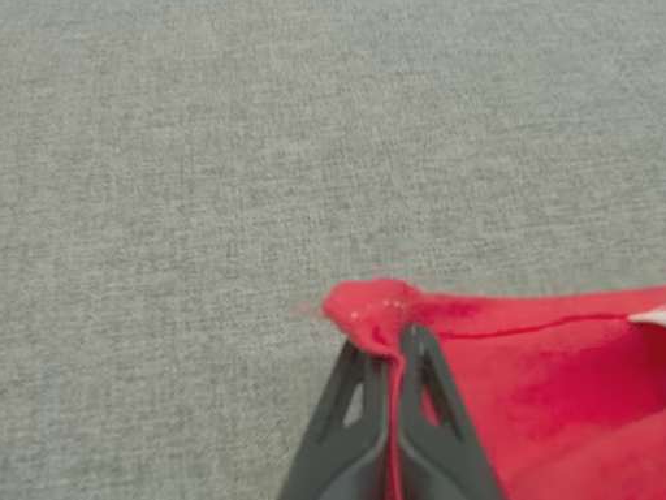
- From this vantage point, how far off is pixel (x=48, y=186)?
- 16.1 cm
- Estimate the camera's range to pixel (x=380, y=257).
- 14.1 cm
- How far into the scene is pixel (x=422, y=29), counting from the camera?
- 19.7 cm
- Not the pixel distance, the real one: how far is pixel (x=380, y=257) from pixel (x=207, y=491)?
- 6.1 cm
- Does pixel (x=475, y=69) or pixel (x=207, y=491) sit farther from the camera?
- Pixel (x=475, y=69)
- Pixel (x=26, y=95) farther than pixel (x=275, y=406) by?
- 6.3 cm
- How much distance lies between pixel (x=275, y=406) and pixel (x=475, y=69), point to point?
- 11.4 cm
